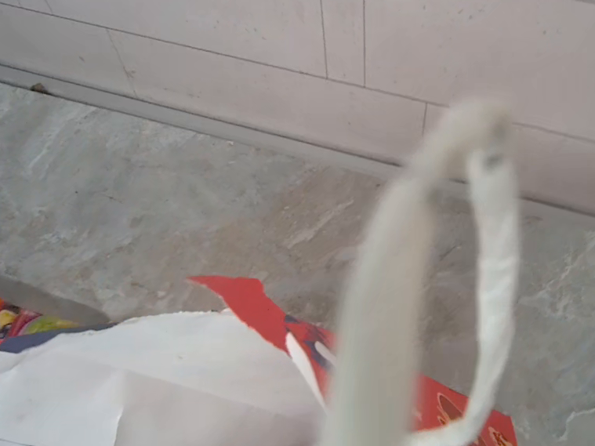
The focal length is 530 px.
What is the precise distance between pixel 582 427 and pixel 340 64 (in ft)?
1.17

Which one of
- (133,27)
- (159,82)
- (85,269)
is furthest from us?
(159,82)

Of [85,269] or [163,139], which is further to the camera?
[163,139]

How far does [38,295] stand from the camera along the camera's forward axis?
509mm

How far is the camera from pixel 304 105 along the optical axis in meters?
0.55

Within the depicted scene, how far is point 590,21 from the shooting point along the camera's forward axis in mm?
355

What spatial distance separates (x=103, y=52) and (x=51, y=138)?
0.331 ft

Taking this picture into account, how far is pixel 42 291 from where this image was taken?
20.06 inches

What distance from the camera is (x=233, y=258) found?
50.1 centimetres

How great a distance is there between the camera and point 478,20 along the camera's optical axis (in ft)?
1.29

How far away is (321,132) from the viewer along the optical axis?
22.50 inches

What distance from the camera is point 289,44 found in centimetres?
49.3

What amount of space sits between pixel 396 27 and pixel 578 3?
142mm

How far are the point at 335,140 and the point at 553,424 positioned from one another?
0.34 m

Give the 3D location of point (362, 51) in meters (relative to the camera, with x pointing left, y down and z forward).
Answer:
(-0.060, -0.140, 0.465)

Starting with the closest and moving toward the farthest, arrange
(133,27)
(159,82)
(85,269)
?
(85,269) → (133,27) → (159,82)

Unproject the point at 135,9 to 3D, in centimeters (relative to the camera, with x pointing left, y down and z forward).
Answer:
(14.9, -19.0, 53.9)

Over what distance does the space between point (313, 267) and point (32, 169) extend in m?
0.31

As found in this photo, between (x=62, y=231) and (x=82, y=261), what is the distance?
4.0 cm

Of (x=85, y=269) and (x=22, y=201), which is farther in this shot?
(x=22, y=201)

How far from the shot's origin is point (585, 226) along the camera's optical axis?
0.47 meters

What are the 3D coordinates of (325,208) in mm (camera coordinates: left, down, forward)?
(-30, -11, 515)

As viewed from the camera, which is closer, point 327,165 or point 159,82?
point 327,165
